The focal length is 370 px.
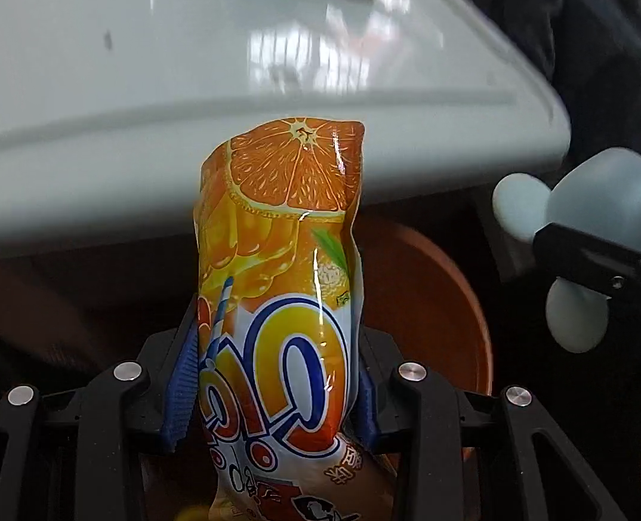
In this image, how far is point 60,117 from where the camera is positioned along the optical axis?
177mm

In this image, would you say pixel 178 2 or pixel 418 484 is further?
pixel 178 2

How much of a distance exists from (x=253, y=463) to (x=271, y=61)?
0.842 feet

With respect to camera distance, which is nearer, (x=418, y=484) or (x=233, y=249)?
(x=418, y=484)

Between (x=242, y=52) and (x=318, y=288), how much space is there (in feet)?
0.76

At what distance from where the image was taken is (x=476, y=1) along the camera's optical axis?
41.8cm

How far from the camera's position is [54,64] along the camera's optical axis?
0.19 m

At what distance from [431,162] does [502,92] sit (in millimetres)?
162

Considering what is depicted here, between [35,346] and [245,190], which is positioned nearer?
[245,190]

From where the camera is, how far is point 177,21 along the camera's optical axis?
0.24 m

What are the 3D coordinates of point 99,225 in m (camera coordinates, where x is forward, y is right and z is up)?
(0.169, -0.117, 0.016)

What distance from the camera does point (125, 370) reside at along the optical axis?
76mm

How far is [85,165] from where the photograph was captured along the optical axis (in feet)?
0.56

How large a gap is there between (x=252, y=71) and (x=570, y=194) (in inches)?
8.52

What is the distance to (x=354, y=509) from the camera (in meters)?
0.08

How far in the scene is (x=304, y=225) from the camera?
0.300ft

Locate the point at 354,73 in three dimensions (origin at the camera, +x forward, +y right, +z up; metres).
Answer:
(0.258, 0.030, 0.143)
